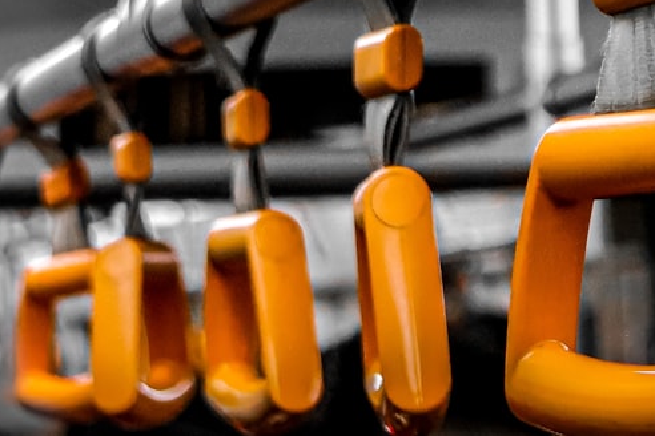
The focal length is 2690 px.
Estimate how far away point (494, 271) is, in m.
1.642
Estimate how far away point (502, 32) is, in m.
1.615
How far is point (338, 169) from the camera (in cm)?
180.0
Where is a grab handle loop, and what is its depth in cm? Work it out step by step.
Position in the image: (52, 279)
Endpoints: (15, 75), (55, 415)
Size in pixels = √((55 − 15)² + (415 − 75)²) = 342 px
Actual size ≈ 21.8 cm
Distance from the camera = focal length × actual size / size in pixels = 2690 × 21.8 / 342 = 171.5 cm
